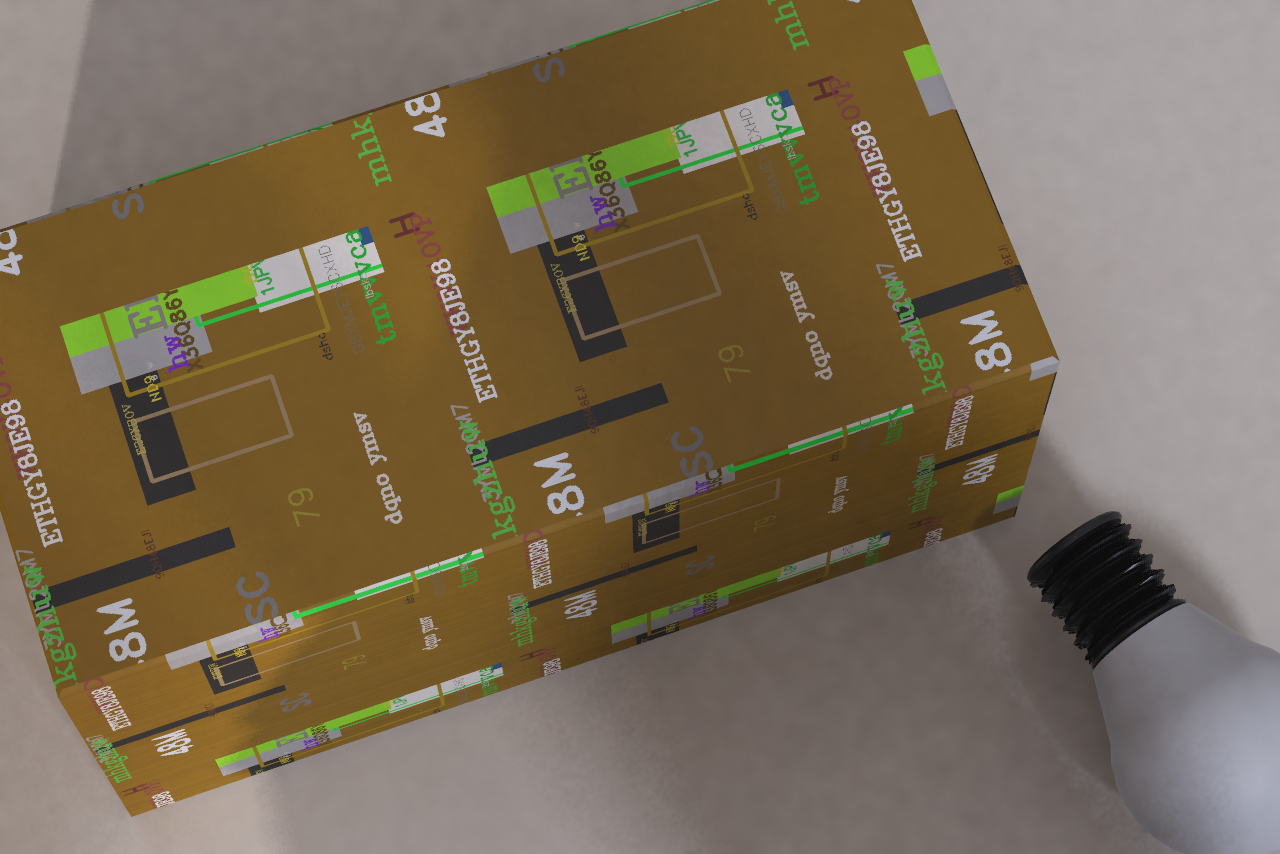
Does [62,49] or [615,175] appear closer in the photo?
[615,175]

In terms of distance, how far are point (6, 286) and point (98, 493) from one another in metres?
0.032

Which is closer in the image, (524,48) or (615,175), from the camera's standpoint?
(615,175)

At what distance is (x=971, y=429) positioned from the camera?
19.92 inches

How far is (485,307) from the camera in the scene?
0.493 metres

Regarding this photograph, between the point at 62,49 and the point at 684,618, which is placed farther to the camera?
the point at 62,49

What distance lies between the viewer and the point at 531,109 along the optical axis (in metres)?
0.502

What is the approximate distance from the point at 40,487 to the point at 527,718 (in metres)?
0.093

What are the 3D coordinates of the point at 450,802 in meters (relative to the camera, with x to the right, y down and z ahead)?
(-0.027, 0.054, 0.543)

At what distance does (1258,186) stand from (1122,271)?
25mm

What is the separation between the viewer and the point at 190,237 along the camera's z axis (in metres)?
0.497

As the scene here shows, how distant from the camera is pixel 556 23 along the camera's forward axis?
0.583 metres

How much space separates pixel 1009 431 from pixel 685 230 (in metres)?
0.054

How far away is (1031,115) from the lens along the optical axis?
0.577 m

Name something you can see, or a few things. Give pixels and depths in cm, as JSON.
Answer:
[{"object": "box", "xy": [505, 382], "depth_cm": 49.0}]

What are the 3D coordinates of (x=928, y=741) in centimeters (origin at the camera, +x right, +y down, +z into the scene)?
(4.2, 4.6, 54.6)

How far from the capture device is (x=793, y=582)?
1.796ft

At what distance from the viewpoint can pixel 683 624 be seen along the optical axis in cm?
54.8
